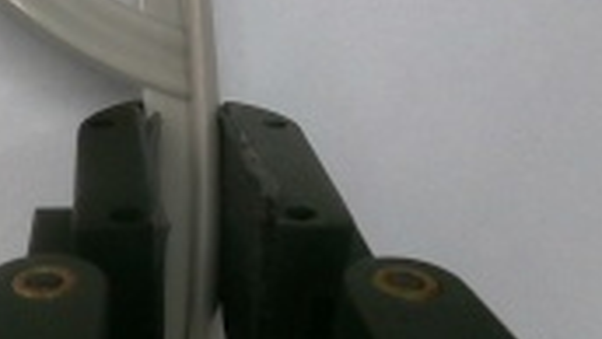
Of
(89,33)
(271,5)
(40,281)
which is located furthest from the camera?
(271,5)

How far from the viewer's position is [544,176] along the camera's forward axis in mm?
133

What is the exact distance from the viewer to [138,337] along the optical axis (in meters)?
0.08

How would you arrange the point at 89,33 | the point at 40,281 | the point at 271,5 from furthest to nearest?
the point at 271,5, the point at 89,33, the point at 40,281

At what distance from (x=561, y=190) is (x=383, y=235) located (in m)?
0.03

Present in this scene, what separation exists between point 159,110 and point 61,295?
1.52 inches

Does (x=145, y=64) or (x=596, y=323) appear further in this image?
(x=596, y=323)

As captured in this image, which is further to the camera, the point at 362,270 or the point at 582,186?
the point at 582,186

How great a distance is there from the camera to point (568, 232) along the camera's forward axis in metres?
0.13

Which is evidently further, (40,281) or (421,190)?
(421,190)

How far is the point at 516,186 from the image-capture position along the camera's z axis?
0.429 feet

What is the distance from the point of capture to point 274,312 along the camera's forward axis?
0.282ft

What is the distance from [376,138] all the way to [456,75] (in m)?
0.02

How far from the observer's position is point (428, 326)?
7.5 centimetres

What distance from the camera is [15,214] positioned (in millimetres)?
103

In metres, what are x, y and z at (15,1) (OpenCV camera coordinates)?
(-0.037, -0.022, 0.096)

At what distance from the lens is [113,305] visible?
0.268 feet

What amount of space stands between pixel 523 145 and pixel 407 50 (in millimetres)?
24

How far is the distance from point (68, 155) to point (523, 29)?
3.05 inches

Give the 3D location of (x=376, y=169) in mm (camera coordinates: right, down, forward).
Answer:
(11, 0, 124)

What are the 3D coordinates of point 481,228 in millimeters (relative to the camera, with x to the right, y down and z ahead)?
(27, 10, 128)

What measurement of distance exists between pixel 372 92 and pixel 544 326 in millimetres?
47

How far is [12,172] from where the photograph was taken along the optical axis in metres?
0.10
